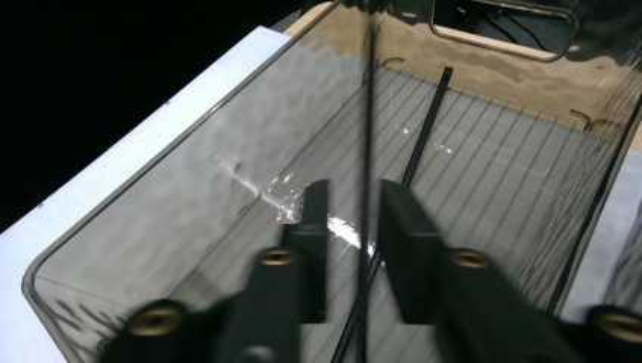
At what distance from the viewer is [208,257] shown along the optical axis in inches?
7.84

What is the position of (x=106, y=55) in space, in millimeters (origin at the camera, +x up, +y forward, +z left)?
(154, 398, 261)

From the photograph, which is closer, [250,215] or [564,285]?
[564,285]

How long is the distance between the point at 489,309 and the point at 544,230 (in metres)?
0.145

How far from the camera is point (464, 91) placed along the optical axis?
236 mm

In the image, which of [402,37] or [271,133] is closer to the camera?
[271,133]

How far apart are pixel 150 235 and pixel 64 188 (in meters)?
0.149

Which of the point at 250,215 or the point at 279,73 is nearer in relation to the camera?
the point at 279,73

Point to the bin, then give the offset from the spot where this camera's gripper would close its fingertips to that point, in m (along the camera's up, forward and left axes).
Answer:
(190, 152), offset (0.021, 0.048, 0.073)

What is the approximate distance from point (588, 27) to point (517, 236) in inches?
4.58

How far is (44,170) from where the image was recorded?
1.229 ft

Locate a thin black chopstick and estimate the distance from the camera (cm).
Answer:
[368, 114], 24.0 cm

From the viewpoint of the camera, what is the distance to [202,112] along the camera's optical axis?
0.919ft

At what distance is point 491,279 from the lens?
0.205ft

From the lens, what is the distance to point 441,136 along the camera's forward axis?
21.7 cm

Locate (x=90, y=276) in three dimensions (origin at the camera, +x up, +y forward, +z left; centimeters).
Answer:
(-4.2, 14.3, 10.1)

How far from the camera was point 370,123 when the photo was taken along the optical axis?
0.772 ft

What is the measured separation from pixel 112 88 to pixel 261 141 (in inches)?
12.92

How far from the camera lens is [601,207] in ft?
0.333
